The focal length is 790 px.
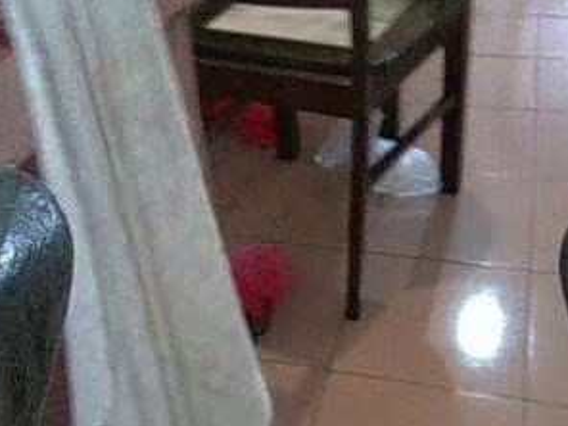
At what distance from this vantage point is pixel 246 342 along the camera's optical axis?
0.670 metres

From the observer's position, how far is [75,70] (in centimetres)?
47.0

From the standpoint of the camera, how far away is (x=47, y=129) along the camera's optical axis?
44.9 centimetres

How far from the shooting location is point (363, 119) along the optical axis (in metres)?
1.117

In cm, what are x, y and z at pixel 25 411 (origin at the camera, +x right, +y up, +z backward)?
(-2.7, -2.1, -8.1)

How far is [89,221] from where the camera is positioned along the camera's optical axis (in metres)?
0.526

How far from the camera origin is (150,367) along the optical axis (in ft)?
2.096

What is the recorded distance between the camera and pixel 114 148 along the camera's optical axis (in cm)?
50.8

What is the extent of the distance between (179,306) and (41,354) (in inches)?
20.99

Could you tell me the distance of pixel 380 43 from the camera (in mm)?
1080

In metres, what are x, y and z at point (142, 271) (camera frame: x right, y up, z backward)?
(-0.109, -0.045, -0.592)

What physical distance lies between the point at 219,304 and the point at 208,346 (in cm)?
4.2

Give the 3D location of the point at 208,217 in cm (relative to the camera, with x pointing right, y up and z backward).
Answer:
(-5.8, -0.4, -58.7)

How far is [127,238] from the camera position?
1.857ft

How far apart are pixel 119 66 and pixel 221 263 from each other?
7.38 inches
